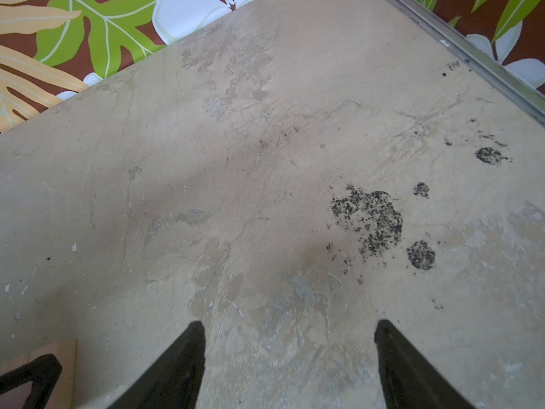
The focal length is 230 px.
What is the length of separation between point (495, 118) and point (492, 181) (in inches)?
2.25

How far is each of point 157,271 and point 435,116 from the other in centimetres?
27.3

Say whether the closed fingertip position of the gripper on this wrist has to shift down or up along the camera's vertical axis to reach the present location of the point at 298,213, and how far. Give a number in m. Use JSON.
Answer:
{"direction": "up", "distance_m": 0.043}

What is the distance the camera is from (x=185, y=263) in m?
0.202

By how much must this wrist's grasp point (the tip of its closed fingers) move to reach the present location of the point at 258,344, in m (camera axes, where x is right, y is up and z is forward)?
(-0.015, -0.043, 0.070)

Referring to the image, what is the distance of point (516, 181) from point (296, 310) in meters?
0.186

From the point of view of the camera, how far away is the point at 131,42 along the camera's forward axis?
0.349 meters

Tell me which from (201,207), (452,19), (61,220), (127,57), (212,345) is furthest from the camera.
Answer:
(127,57)

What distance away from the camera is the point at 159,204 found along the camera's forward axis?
233mm

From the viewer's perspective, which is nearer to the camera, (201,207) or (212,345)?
(212,345)

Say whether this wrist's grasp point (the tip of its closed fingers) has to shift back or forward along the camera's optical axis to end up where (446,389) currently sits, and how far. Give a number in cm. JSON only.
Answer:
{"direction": "back", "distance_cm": 3.7}

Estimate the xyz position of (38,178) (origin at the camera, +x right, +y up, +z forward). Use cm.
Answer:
(-27.5, 2.9, 29.2)

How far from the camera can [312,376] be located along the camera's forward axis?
5.86 inches

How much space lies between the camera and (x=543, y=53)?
20.9 centimetres

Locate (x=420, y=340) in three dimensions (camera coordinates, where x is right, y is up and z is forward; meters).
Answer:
(0.095, -0.081, 0.140)

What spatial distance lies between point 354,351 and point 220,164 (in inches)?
7.28

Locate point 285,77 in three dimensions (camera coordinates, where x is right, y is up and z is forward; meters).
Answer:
(0.015, 0.133, 0.256)

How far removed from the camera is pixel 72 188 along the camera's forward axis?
271mm

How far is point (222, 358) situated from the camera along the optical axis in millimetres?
167

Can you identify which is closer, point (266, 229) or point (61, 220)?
point (266, 229)

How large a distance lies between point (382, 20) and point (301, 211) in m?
0.234

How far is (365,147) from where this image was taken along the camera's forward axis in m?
0.199

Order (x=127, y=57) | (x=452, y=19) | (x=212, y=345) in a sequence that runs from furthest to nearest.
(x=127, y=57) > (x=452, y=19) > (x=212, y=345)

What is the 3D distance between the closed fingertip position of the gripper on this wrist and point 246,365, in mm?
89

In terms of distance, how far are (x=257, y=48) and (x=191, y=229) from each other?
8.74 inches

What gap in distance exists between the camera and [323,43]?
262mm

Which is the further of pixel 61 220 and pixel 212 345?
pixel 61 220
